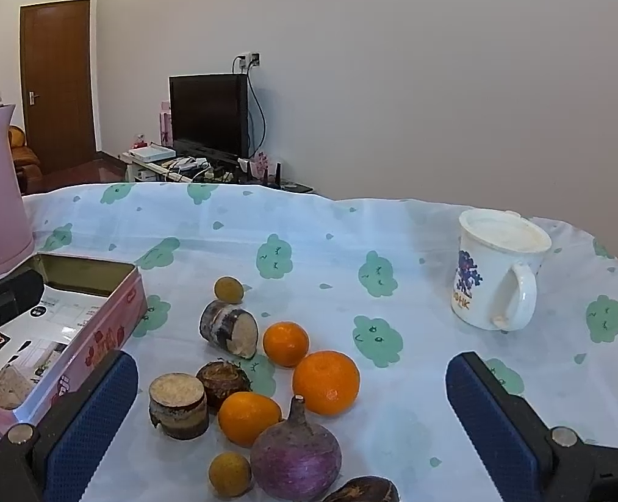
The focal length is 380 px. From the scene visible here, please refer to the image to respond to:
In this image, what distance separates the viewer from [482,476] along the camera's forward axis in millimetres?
196

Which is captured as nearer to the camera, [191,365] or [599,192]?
[191,365]

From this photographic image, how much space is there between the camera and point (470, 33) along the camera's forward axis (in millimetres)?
1035

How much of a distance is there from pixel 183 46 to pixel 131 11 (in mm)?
1080

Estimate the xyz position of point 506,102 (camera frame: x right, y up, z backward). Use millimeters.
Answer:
(657, 486, -1044)

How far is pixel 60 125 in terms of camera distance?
11.096 ft

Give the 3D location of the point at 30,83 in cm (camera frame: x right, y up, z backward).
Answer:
(-301.2, 183.6, -294.5)

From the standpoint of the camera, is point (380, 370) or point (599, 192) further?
point (599, 192)

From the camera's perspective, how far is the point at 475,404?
0.295ft

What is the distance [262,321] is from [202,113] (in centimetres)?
190.3

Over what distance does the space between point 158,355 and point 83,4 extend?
4650 millimetres

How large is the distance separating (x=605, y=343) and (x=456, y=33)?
3.872 ft

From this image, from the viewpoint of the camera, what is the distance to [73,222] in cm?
46.5

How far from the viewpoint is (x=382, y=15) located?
4.004ft

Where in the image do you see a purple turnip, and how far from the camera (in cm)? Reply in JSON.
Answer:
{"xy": [296, 461], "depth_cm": 17.0}

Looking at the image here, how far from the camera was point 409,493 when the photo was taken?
189mm

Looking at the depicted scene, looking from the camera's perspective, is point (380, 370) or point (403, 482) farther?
point (380, 370)

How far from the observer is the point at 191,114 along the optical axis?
79.72 inches

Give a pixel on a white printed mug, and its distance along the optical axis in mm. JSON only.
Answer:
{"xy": [497, 277], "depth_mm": 310}
